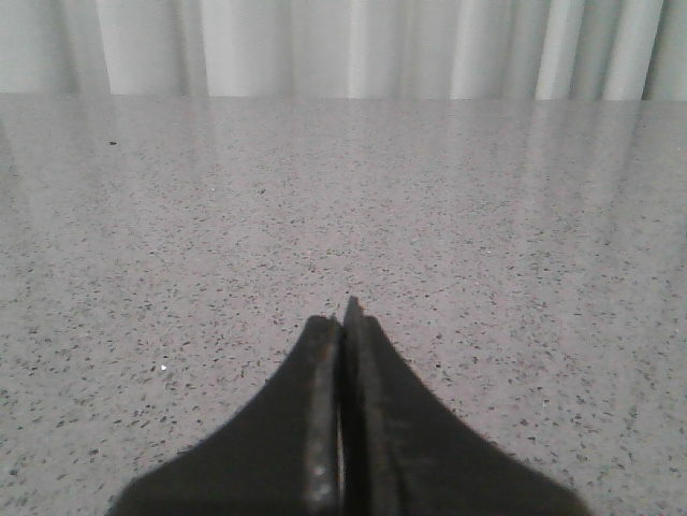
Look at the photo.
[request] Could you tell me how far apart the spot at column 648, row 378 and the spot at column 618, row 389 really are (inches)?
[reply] about 0.6 in
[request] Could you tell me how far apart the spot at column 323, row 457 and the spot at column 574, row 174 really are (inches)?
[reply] about 16.4 in
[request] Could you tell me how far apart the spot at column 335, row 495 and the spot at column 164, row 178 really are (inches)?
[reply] about 15.5 in
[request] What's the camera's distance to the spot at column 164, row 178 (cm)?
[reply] about 42.1 cm
